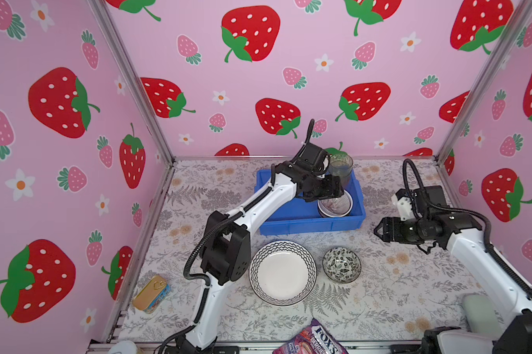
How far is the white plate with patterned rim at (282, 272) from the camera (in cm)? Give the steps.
Real size ≈ 20.1 cm
Opposite edges: (282, 239), (282, 305)
Size in pixels = 305 − 239 = 66 px
Focal length ≈ 280 px
Distance = focal length × real size / size in pixels = 280 × 20.1 / 66 = 85.3 cm
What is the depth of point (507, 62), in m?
0.909
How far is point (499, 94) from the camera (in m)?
0.933
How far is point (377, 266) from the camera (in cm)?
93.1
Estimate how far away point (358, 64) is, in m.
0.963
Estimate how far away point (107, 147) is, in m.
0.859
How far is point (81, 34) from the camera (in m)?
0.762
